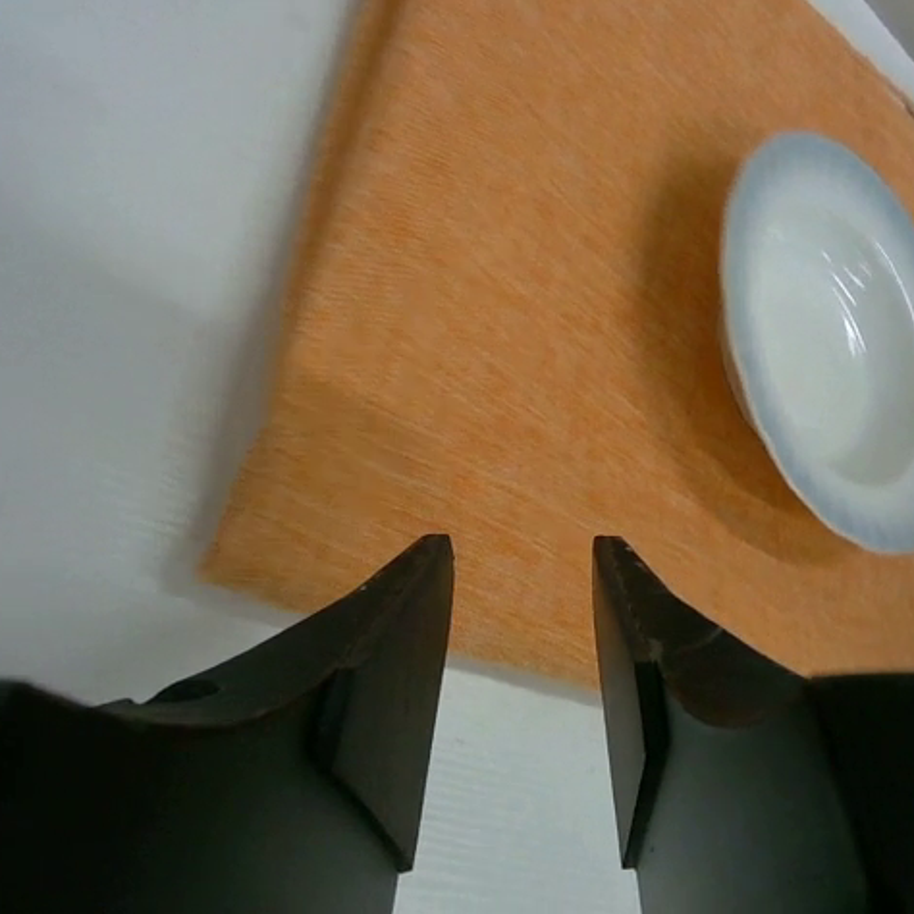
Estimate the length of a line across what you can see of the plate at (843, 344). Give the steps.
Physical size ~ 17.7 cm
Edge pixels: (779, 135), (904, 552)
Apparent size = sqrt((904 - 779)**2 + (552 - 135)**2) = 435 px
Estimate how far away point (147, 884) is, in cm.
4.5
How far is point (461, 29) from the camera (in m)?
0.235
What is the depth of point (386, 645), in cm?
9.2
